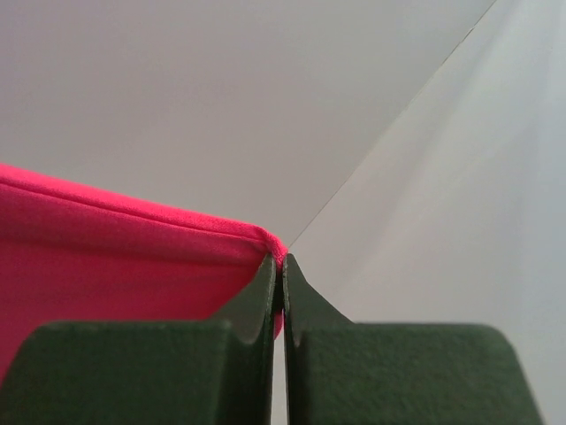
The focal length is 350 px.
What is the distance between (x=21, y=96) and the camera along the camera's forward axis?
0.604 meters

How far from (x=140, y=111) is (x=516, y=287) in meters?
0.625

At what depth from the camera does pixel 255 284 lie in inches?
4.18

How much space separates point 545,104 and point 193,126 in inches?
21.03

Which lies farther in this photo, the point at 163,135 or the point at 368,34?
the point at 163,135

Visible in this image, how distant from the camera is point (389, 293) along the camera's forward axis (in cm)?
48.0

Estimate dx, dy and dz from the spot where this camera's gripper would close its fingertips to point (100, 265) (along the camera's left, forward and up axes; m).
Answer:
(0.079, 0.002, -0.002)

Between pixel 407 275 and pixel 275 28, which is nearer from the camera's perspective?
pixel 407 275

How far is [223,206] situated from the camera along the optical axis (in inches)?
29.63

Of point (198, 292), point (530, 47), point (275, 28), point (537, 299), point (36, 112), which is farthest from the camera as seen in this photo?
point (36, 112)

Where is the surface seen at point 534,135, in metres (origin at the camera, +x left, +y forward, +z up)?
(-0.288, 0.394, 0.092)

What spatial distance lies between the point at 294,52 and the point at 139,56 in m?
0.258

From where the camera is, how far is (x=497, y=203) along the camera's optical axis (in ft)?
1.314

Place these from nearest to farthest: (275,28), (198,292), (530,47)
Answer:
(198,292), (530,47), (275,28)

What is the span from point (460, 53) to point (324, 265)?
1.402ft

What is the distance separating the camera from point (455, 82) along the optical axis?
0.544 meters

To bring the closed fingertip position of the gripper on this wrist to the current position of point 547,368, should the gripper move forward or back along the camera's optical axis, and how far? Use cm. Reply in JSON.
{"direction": "forward", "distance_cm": 14.2}

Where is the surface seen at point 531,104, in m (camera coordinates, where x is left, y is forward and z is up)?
(-0.299, 0.413, 0.134)

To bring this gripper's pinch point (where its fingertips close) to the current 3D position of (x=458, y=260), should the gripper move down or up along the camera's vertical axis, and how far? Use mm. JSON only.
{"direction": "down", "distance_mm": 34}

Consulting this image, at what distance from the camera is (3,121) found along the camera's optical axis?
62.9 centimetres

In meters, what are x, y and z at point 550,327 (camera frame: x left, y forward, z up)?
(-0.235, 0.303, -0.097)

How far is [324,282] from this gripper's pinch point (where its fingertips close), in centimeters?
49.8

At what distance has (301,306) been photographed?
8.8 cm

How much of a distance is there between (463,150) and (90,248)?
0.477 meters

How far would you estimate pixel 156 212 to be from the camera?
0.144 metres

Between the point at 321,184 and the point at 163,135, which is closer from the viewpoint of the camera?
the point at 163,135

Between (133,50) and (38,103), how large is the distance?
0.680 ft
